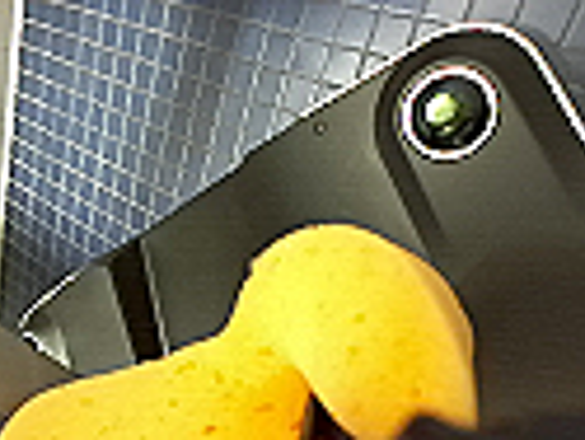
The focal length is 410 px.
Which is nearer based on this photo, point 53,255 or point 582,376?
point 582,376

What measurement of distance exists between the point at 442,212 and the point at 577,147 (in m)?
0.077

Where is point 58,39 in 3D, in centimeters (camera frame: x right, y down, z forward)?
(-48.3, -37.2, 84.2)

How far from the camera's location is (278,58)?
1.992 feet

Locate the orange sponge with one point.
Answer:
[297, 339]

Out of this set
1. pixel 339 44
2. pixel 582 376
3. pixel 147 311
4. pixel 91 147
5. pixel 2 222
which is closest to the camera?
pixel 582 376

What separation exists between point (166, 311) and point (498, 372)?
326 millimetres

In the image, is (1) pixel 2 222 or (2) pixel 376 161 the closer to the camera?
(2) pixel 376 161

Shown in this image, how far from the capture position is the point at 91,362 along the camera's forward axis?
17.83 inches

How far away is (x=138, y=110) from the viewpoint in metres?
0.760

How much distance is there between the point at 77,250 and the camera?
35.68 inches

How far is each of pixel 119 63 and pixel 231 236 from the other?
55.1cm

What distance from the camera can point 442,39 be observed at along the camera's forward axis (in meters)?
0.246

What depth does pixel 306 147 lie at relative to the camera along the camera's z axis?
30.3 centimetres

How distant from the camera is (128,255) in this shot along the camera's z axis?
458 mm

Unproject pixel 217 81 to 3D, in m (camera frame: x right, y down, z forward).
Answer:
(-0.122, -0.224, 0.666)

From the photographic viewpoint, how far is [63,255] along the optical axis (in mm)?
935

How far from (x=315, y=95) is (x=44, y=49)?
25.83 inches
